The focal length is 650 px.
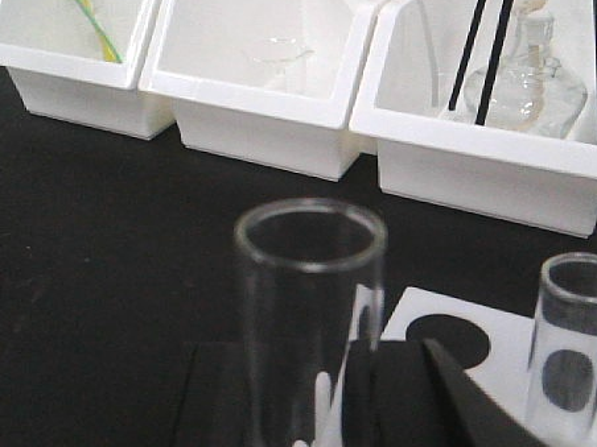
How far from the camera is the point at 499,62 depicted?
16.20 inches

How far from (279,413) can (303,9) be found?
55.0cm

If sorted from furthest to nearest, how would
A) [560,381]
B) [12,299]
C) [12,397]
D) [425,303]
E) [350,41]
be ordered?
[350,41]
[12,299]
[425,303]
[12,397]
[560,381]

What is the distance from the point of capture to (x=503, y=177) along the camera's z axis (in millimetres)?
374

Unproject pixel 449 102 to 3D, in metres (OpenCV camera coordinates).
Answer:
(0.120, -0.096, 0.515)

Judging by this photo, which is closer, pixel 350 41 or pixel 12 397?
pixel 12 397

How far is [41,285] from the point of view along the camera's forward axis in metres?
0.37

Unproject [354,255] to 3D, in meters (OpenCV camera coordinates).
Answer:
(0.008, 0.005, 0.095)

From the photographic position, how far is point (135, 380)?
0.31 m

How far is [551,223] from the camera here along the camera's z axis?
0.38m

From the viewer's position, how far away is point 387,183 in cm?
42.2

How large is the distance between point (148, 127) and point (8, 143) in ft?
0.37

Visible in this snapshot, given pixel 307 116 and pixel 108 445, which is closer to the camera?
pixel 108 445

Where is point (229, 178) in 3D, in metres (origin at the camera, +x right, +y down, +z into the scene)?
(-0.048, -0.031, 0.452)

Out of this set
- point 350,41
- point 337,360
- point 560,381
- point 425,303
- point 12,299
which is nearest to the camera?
point 337,360

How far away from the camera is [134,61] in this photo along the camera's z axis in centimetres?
45.2

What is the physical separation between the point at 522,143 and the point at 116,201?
0.26 meters

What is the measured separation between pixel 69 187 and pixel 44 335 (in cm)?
14.7

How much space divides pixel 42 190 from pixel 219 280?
0.17 metres

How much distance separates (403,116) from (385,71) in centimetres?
3.3

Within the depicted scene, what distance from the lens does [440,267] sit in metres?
0.36

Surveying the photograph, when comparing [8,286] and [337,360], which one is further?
[8,286]

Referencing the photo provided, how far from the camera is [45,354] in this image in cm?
32.3
